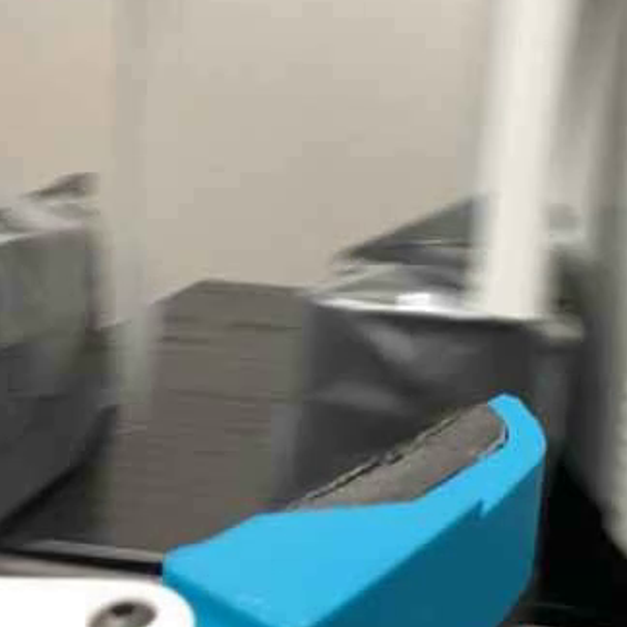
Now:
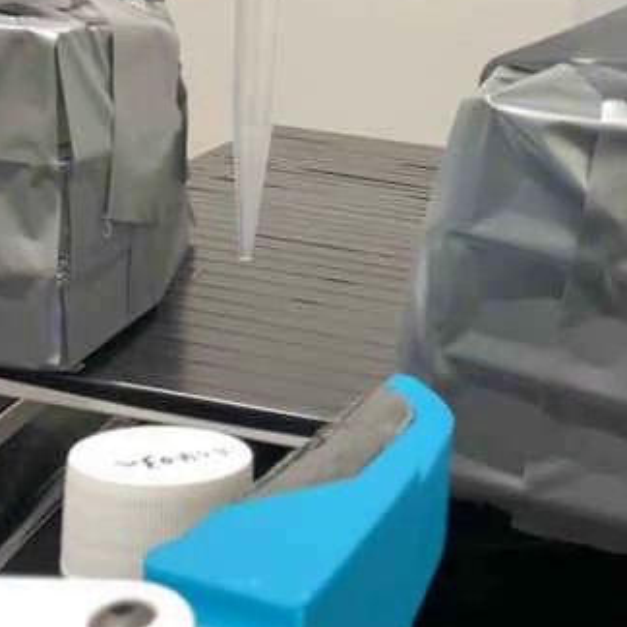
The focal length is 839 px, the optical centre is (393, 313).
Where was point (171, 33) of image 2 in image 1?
[81, 231]
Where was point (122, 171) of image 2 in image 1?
[34, 353]
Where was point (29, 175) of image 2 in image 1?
out of view
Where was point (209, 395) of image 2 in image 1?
[122, 550]
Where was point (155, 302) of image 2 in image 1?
[70, 464]
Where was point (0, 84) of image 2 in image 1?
out of view
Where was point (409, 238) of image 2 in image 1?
hidden
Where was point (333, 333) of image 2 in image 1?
[234, 481]
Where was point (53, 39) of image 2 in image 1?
out of view
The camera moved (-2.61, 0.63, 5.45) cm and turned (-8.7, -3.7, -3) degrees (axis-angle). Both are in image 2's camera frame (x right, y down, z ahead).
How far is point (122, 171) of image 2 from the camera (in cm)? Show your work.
Match in image 1: (34, 353)
Lens distortion: small
Without the rotation = (34, 353) rotated by (8.7, 3.7, 3) degrees = (96, 209)
Parallax in y = 209 - 171 = 38 px
Pixels from centre = 209 - 313 = -104 px
Depth = (focal length * move down - pixels from centre * move ahead) / parallax = (839 * 0.63 - (-104) * 5.45) / 38 = (528.57 - (-566.8)) / 38 = 1095.37 / 38 = 28.8 cm
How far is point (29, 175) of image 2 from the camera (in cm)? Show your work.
Match in image 1: out of view, so can't triangulate
Depth by eye ≈ 26.4 cm
